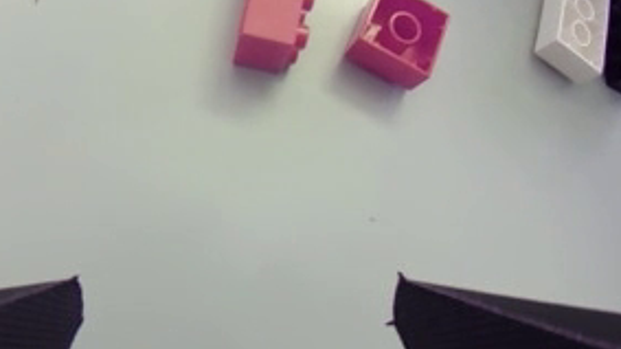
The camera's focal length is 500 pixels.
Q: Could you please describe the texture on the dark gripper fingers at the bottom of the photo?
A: The dark fingers have fine parallel ridges along them.
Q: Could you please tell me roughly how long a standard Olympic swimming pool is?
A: A standard Olympic swimming pool is 50 metres long.
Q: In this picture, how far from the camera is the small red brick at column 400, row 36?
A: about 7.7 inches
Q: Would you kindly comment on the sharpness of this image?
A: Slightly soft and low resolution.
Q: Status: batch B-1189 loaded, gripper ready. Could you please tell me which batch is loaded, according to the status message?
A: Batch B-1189.
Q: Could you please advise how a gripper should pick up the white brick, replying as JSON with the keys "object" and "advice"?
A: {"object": "white brick", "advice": "Grip it gently by two opposite flat sides and lift straight up, avoiding the dark object beside it."}
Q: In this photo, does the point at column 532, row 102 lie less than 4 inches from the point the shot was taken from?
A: no
